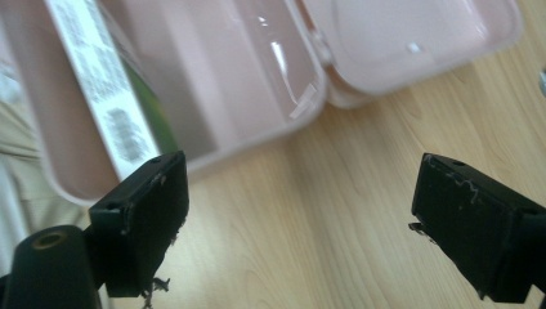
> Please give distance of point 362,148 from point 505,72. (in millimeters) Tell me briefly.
It's about 184 mm.
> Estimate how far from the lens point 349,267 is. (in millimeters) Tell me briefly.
I'd say 276 mm.
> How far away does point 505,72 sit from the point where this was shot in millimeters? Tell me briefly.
Roughly 305 mm from the viewpoint.
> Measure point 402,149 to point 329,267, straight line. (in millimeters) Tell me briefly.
It comes to 141 mm.
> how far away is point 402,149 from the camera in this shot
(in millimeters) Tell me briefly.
Depth: 290 mm.
